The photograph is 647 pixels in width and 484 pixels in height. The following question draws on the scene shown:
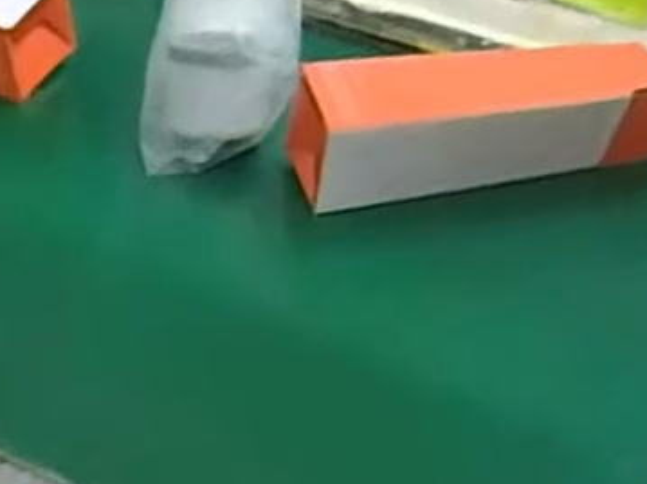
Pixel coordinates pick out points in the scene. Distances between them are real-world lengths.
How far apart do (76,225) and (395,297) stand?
0.184 m

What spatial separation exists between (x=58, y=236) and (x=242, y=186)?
111mm

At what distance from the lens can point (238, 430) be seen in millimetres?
647

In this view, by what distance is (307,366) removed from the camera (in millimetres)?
665

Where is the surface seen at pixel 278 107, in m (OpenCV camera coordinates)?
(-0.026, -0.077, 0.725)

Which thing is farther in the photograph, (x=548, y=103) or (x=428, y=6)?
(x=428, y=6)

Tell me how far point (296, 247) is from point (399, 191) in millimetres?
81

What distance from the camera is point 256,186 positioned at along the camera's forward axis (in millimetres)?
754

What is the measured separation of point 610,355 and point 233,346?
0.191m

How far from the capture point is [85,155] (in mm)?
744

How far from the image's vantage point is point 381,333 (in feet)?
2.238

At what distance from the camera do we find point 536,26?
0.825 m

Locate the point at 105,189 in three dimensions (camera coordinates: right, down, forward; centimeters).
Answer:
(-12.5, -3.0, 73.1)

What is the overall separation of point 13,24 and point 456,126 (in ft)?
0.843

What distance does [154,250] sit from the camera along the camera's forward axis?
711 millimetres

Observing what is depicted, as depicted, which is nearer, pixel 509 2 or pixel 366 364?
pixel 366 364

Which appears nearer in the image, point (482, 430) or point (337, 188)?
point (482, 430)

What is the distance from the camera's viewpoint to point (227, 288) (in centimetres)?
70.2

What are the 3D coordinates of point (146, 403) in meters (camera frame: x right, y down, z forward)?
(-0.091, 0.083, 0.659)

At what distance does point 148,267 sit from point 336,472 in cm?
16.3

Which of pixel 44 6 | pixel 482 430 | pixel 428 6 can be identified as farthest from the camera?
pixel 428 6

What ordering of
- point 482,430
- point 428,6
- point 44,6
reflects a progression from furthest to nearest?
point 428,6 → point 44,6 → point 482,430

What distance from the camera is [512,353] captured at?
0.655 metres
